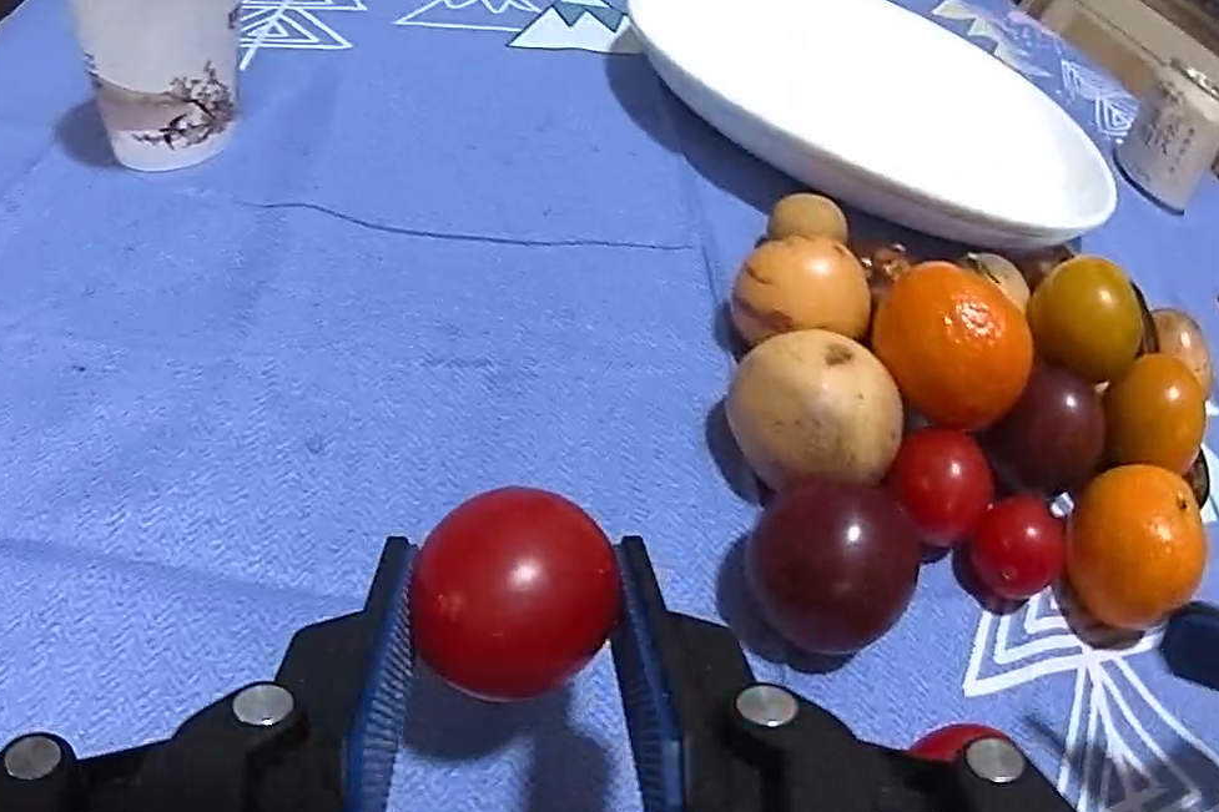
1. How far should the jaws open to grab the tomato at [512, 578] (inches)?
1.2 in.
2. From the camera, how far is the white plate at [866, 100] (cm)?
34.8 cm.
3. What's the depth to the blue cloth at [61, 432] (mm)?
173 mm.
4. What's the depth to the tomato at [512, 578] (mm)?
101 mm.
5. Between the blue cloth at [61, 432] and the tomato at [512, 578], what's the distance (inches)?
5.4 in.
